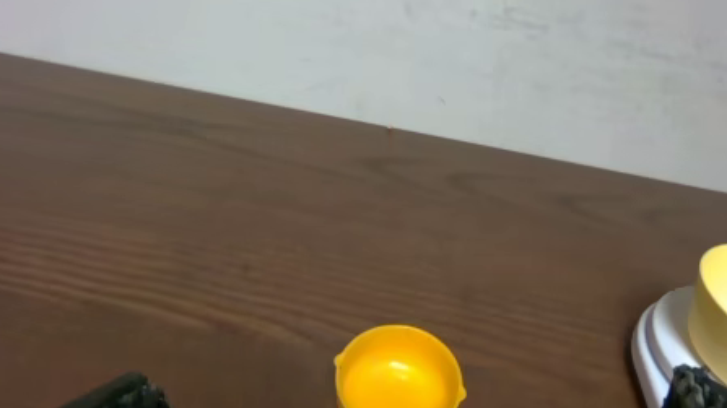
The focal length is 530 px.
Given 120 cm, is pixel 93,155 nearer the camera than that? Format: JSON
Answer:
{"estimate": true}
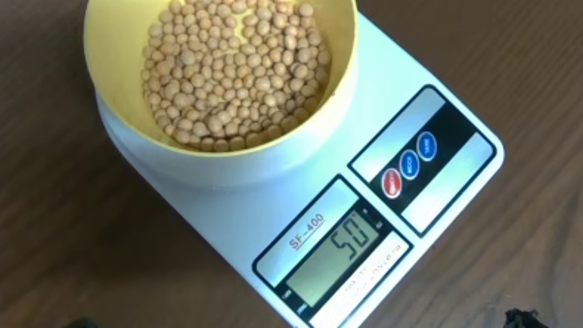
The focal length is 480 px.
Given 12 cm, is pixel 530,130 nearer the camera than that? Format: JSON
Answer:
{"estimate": false}
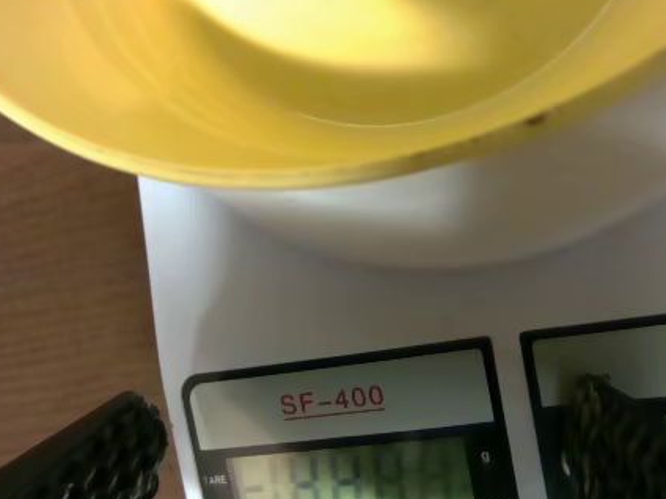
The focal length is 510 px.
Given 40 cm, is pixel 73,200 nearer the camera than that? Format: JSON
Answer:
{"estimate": true}
